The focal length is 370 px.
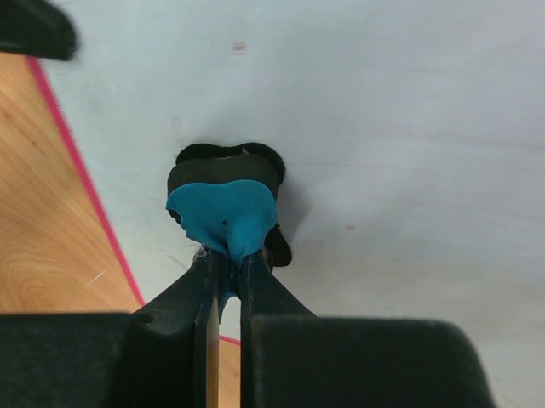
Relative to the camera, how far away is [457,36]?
0.08 meters

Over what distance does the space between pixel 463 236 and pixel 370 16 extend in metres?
0.08

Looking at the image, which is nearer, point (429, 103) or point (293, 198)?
point (429, 103)

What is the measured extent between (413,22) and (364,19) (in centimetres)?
1.1

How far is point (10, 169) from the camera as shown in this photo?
298 mm

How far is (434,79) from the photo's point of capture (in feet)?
0.29

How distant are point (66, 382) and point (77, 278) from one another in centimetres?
29.6

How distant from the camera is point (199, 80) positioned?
10.5 cm

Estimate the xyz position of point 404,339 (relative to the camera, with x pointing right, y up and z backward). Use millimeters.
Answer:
(11, -12, -33)

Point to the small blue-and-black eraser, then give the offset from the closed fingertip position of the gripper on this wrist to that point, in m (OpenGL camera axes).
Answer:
(224, 205), offset (-0.001, 0.018, 0.032)

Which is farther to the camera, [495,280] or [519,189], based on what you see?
[495,280]

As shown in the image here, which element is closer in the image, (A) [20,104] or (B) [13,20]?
(B) [13,20]

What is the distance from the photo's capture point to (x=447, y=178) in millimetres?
108

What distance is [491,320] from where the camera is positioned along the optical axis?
0.506ft

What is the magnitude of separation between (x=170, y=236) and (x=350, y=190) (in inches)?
3.64

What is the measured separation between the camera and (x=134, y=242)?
0.18 metres

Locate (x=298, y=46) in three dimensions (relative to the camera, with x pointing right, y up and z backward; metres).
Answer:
(0.006, 0.039, -0.091)

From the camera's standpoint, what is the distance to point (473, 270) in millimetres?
134
